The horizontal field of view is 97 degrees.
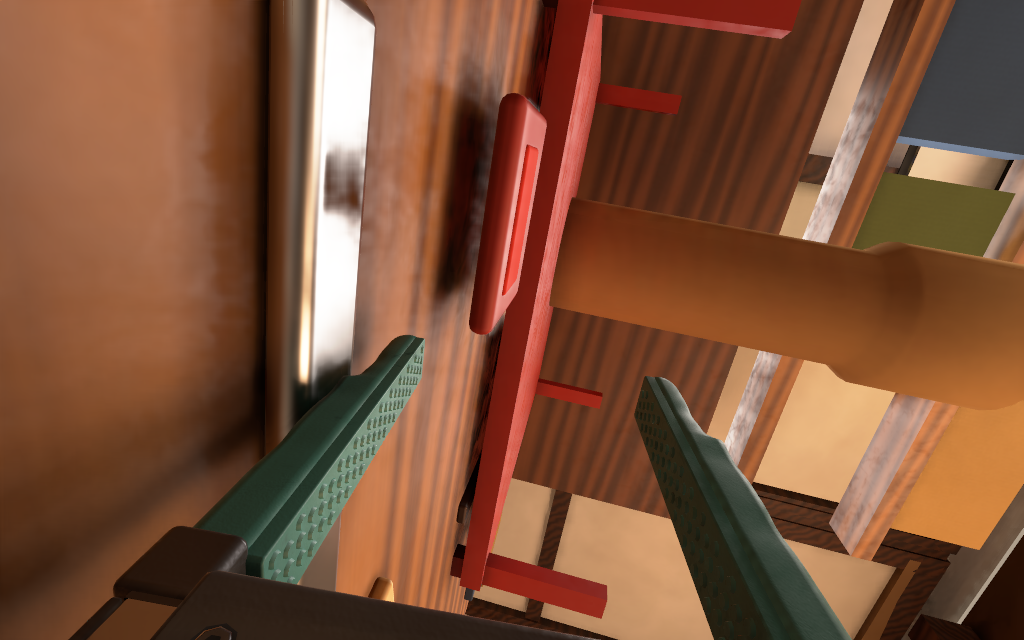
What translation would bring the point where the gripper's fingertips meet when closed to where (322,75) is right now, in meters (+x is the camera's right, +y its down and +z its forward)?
(-0.046, -0.071, -0.074)

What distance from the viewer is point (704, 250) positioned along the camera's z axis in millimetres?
637

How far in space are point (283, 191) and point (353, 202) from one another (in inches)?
0.81

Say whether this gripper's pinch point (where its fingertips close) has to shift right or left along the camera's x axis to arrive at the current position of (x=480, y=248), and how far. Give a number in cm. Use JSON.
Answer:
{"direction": "left", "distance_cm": 2.3}

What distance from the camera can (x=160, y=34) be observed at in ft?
0.230

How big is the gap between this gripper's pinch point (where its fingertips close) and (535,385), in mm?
759

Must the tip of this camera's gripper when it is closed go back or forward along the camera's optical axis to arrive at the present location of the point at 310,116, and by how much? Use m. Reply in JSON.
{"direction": "back", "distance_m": 0.074}

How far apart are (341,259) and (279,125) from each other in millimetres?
33

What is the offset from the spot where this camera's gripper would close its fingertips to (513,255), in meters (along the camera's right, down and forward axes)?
(-0.006, -0.056, 0.079)

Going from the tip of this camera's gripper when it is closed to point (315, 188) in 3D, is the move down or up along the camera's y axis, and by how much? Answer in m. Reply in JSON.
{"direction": "up", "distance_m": 0.050}

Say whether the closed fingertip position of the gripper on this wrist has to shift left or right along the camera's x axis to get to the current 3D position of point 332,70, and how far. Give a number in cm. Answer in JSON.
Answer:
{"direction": "left", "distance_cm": 4.4}

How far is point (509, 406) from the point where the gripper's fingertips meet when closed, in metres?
0.291

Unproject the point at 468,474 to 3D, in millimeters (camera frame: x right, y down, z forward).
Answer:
(-50, 178, 519)

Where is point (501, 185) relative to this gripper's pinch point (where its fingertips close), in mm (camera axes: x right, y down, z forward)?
(-12, -85, 48)

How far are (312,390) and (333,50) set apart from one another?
0.078 meters

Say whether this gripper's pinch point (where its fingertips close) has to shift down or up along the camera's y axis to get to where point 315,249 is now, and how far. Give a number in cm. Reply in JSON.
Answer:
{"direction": "up", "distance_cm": 3.7}

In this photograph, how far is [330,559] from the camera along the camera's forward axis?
0.149 m

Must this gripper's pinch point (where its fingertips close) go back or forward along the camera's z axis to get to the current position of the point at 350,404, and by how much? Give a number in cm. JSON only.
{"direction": "back", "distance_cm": 5.3}

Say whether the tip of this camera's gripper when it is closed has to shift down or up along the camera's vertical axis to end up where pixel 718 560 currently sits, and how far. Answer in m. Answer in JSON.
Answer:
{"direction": "down", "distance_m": 0.027}

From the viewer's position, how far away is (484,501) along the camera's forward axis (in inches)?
19.37
